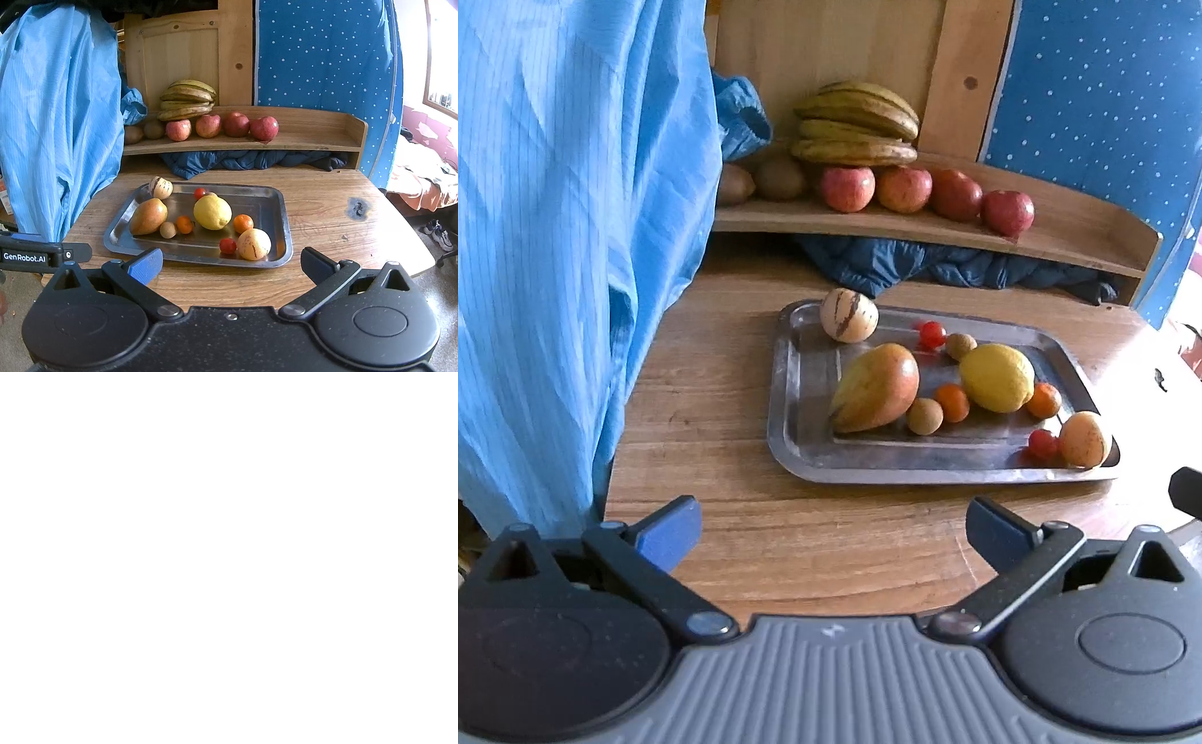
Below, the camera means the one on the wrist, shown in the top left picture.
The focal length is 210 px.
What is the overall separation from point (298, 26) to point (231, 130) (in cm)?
33.5

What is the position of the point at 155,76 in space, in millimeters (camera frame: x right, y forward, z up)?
(-204, 481, 321)

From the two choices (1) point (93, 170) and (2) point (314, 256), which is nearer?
(2) point (314, 256)

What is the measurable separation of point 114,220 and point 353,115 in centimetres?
66.5

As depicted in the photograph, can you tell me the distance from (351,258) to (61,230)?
1.685ft

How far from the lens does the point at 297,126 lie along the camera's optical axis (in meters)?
0.552

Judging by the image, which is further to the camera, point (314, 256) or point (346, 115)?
point (346, 115)

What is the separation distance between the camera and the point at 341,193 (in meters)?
0.431

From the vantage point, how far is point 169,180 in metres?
0.484

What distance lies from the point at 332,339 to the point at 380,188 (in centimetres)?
76.2

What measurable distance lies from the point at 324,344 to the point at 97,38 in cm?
59.8

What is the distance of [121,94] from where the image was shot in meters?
0.479

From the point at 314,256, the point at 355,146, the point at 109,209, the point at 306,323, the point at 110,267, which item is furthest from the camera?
the point at 355,146

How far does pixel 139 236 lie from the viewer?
32.8 centimetres

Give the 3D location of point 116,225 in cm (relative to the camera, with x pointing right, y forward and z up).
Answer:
(-19.9, 32.9, -4.9)

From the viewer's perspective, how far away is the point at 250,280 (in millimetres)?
266

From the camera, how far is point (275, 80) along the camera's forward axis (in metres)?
0.490

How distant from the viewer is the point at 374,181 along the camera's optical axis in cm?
61.2

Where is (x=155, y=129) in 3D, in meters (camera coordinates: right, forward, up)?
(-0.193, 0.498, 0.170)

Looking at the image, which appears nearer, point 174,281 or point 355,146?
point 174,281

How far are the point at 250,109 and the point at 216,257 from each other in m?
0.397

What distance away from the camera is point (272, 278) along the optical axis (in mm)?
266

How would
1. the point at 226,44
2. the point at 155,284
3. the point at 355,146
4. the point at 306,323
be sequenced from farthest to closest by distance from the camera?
the point at 355,146, the point at 226,44, the point at 155,284, the point at 306,323
